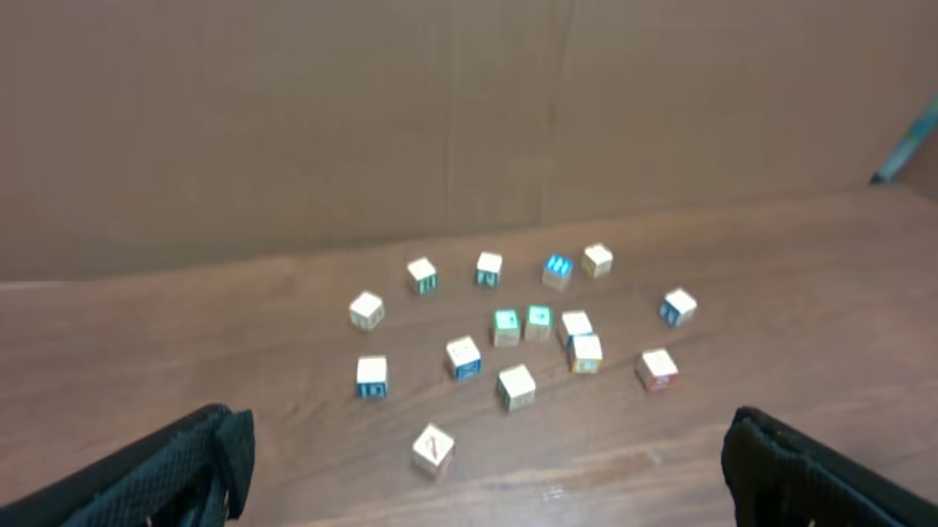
Operator: How far laterally do the gripper fingers have to travel to be aligned with the blue-edged cube at 463,357 in millimetres? Number only. Count right as positive.
Robot: -7
Operator: How far forward of the tool tip is the blue-edged cube at 463,357, along the tool axis in millimetres? Number only.
Robot: 360
